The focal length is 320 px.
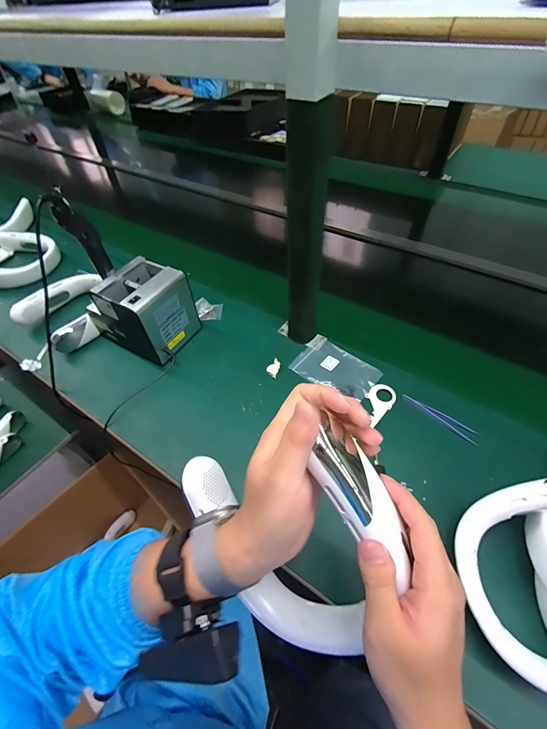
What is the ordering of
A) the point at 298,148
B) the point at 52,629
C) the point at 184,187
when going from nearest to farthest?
the point at 52,629 → the point at 298,148 → the point at 184,187

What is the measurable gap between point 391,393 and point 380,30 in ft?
1.53

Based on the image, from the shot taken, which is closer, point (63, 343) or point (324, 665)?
point (324, 665)

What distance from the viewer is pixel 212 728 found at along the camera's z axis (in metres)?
0.37

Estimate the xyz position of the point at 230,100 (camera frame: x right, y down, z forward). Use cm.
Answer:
(-21.5, -131.7, 160.3)

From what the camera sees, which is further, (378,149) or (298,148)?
(378,149)

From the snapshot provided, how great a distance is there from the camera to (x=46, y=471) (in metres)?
1.11

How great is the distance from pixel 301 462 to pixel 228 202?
102.83 inches

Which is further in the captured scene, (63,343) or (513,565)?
(63,343)

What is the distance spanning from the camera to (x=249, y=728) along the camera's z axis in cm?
40.2

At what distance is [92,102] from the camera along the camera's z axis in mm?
1858

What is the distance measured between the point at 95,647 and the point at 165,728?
0.20 m

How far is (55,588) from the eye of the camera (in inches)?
10.50

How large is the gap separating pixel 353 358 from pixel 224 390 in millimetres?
257

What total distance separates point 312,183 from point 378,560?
0.44 m

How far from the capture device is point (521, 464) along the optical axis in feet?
2.03

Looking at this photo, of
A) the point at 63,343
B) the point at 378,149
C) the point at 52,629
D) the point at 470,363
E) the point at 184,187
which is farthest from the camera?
the point at 184,187

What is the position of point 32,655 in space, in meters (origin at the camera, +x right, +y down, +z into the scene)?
(-0.185, 0.222, 0.244)

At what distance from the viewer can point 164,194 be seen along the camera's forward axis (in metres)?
2.15

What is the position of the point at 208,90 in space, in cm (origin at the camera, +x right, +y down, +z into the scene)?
(-37.7, -157.8, 185.0)

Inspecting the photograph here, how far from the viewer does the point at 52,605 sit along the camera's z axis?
10.21 inches

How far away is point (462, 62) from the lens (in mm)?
320

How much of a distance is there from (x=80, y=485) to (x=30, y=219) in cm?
86.7
